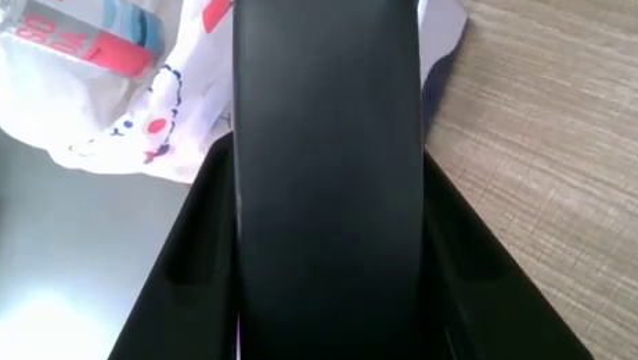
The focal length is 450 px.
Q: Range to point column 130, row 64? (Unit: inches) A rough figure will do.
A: It's about 13 inches away.
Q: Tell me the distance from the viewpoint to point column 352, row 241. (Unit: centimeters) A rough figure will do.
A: That's 9 centimeters.
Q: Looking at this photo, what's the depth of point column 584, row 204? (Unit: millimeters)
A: The depth is 223 millimeters.
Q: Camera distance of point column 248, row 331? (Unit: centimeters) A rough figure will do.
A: Somewhere near 9 centimeters.
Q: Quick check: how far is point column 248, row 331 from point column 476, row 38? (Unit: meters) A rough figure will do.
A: I'd say 0.23 meters.
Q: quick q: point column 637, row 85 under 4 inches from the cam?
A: No.
